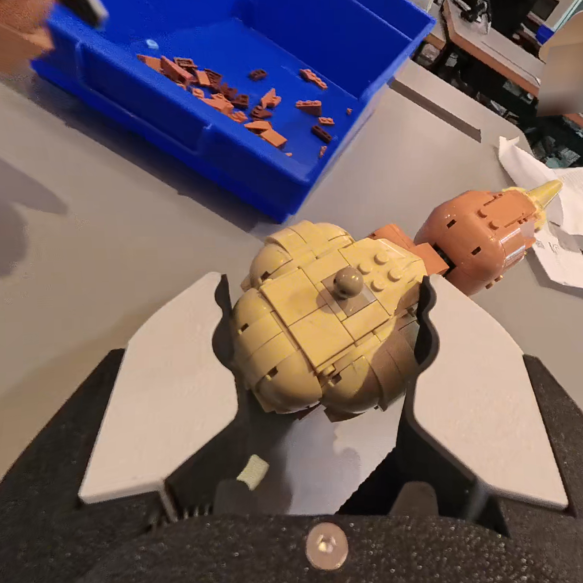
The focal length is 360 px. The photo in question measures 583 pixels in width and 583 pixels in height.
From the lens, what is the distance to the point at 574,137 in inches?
62.77

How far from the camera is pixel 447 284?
11.4 cm

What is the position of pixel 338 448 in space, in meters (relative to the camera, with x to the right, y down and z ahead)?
(0.025, 0.076, 0.169)

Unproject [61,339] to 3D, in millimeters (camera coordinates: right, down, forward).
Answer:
(-94, 20, 160)

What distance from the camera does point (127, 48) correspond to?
301mm

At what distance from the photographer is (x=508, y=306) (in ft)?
0.94

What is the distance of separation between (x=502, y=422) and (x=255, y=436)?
0.380ft

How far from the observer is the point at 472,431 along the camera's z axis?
0.219 feet

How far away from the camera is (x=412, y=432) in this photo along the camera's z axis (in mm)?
68

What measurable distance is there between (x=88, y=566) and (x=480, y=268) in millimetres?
169

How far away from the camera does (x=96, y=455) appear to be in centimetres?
6.8

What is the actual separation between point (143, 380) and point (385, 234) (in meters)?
0.12

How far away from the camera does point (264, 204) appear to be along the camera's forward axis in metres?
0.23

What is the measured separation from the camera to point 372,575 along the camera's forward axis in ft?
0.15

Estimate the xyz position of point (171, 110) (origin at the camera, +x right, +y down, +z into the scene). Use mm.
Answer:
(-62, -98, 204)

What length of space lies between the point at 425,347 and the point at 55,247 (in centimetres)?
17.6
